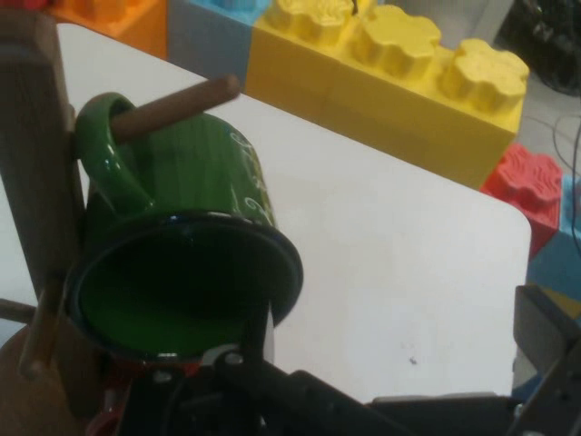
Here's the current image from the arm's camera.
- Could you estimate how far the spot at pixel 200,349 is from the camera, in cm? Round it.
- 24 cm.
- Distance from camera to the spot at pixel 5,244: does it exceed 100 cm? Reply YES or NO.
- NO.
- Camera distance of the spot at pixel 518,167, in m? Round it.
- 0.97 m.
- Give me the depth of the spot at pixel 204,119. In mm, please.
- 233 mm.
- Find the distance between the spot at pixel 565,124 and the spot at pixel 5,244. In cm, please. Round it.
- 171 cm.
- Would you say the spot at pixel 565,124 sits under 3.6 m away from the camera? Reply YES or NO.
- YES.
